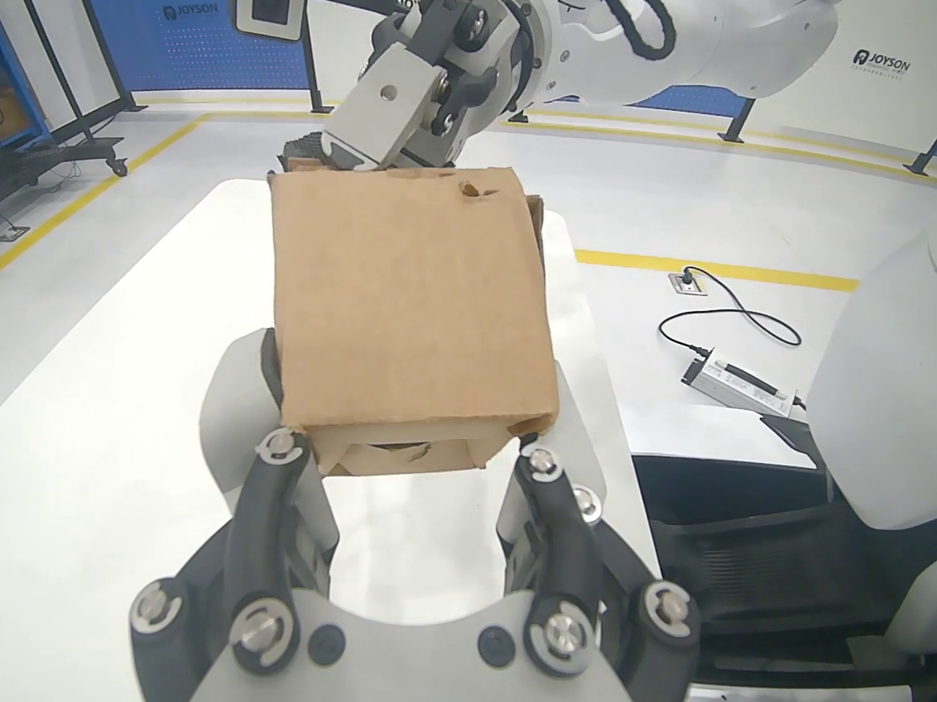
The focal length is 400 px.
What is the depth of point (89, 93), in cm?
258.8
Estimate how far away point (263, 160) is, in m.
2.237
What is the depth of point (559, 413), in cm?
10.9
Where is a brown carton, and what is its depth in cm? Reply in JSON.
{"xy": [415, 351], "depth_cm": 10.2}
